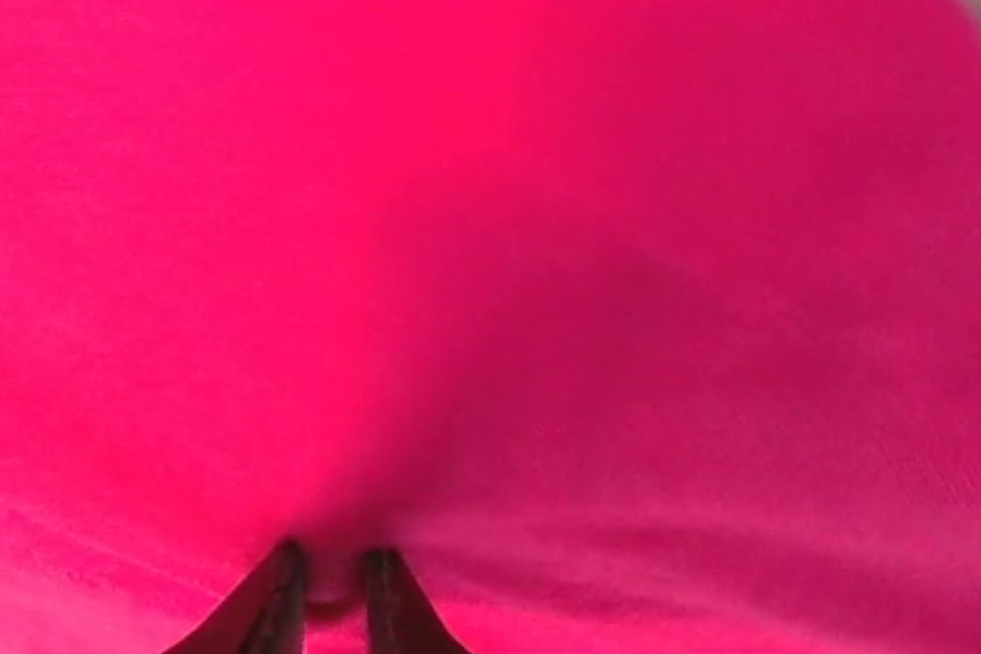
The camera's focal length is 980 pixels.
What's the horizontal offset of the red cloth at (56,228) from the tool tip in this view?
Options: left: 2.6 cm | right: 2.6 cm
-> left: 2.6 cm
